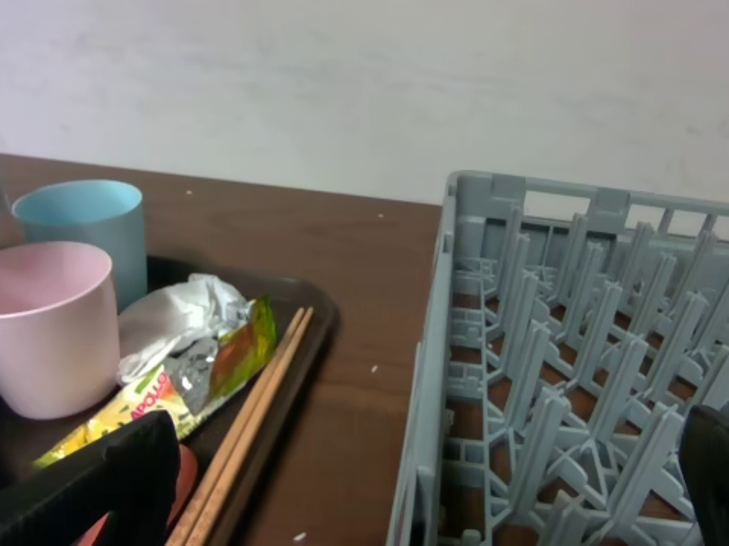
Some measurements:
depth from camera for the pinkish-white plastic cup
Answer in cm. A rough figure will do.

28

how much left or right till im lined up with the pinkish-white plastic cup
Answer in cm. A rough figure will do. Count right as positive.

-23

